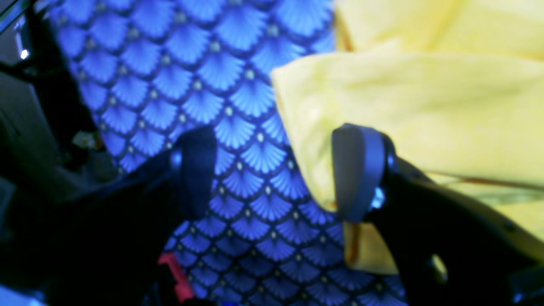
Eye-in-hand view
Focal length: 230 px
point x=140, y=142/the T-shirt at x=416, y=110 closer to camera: T-shirt at x=416, y=110
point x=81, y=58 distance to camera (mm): 169
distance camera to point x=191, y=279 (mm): 235
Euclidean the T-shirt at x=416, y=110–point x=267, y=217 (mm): 120
